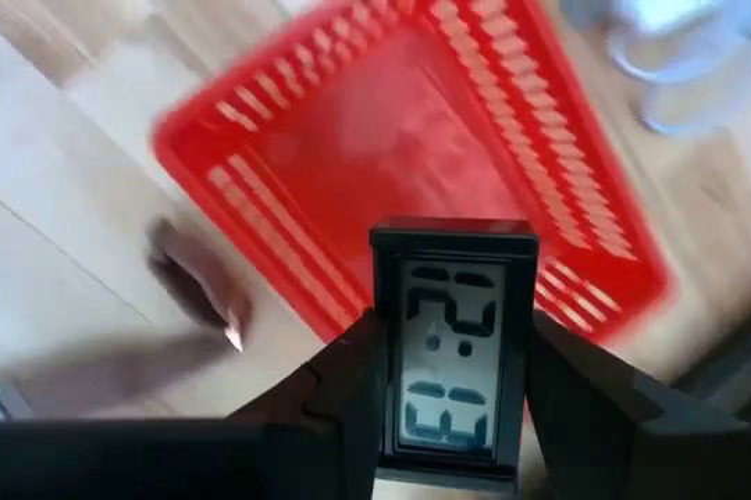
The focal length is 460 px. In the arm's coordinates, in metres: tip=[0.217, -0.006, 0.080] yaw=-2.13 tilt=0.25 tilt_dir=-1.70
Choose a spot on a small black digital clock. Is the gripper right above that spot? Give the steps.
Small black digital clock: at (456, 264)
Where the gripper would land: (456, 330)
Error right in the image ≈ -0.004 m
Error up in the image ≈ 0.020 m
Image right, in the arm's axes = (cos(yaw), sin(yaw)) = (cos(-2.13), sin(-2.13)) = (-0.531, -0.848)
Image up, in the arm's axes = (-sin(yaw), cos(yaw)) = (0.848, -0.531)
Move = error right · image right + error up · image up = -0.004 · (-0.531, -0.848) + 0.020 · (0.848, -0.531) = (0.019, -0.007) m
Target = tip + move = (0.217, -0.006) + (0.019, -0.007) = (0.236, -0.013) m
Length of the move = √(0.019² + (-0.007)²) = 0.02025 m
Lined up (within 0.02 m)? 0.02025 ≥ 0.02, so no
